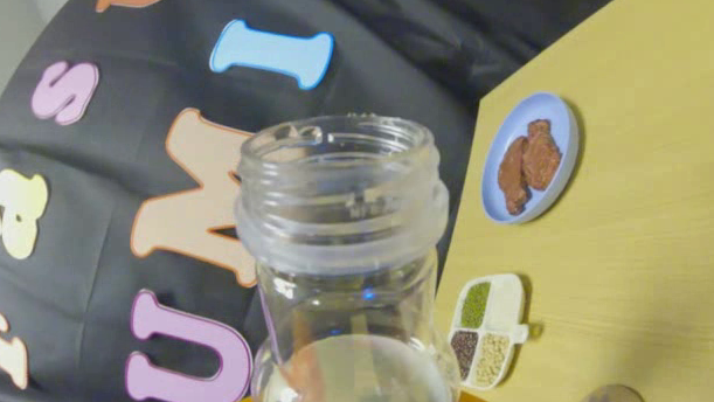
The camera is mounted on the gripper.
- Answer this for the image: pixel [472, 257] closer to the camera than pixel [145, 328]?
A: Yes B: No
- A
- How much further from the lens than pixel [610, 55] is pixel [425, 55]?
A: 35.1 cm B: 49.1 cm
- B
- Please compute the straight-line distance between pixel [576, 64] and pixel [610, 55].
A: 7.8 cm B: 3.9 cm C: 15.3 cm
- A
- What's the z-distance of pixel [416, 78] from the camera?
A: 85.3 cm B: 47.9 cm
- A
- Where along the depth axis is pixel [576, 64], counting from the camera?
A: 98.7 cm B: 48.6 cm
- B
